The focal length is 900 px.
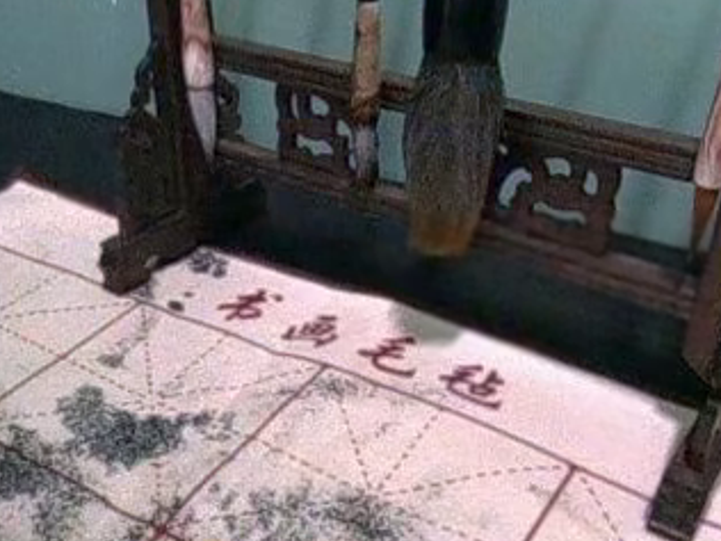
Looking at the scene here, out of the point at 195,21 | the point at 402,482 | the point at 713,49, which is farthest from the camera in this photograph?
the point at 713,49

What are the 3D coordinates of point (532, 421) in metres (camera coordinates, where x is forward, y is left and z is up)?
(0.325, -0.061, -0.054)

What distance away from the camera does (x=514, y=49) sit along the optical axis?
1.418 feet

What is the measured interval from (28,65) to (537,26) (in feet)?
1.169

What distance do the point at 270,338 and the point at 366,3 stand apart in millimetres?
140

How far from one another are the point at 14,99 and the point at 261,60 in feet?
1.050

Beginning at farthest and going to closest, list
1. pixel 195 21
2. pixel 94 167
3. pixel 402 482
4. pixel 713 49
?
pixel 94 167, pixel 713 49, pixel 195 21, pixel 402 482

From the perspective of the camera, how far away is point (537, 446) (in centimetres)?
31.4

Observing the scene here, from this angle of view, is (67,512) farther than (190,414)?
No

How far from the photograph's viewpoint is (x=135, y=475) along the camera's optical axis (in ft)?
0.999

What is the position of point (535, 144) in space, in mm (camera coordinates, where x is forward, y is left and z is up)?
(306, -57, 41)

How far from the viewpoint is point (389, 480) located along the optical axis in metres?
0.302

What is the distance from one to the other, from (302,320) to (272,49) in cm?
11.2

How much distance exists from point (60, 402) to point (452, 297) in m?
0.169

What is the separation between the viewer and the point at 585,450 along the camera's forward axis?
0.313m

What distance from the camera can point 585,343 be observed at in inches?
14.37

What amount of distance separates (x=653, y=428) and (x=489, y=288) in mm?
99

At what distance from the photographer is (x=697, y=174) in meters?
0.269

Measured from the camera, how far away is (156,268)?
42.0 centimetres

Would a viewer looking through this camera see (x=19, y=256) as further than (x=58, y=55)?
No

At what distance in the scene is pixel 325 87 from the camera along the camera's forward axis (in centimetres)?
34.6

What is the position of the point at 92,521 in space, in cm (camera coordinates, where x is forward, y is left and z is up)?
(28.6, 8.8, -8.3)

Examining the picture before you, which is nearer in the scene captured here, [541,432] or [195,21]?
[541,432]
